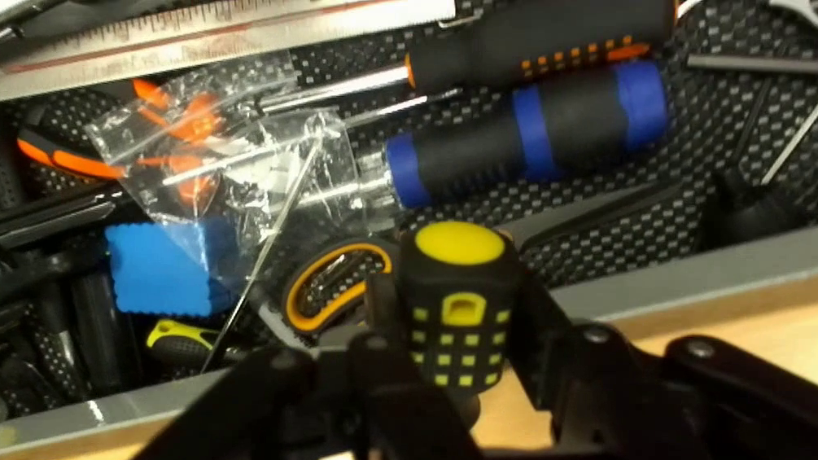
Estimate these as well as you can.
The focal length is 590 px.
The actual length of the blue-banded handle at (569, 123) is close to 4 inches.
The blue-banded handle at (569, 123) has a depth from the camera of 10 inches.
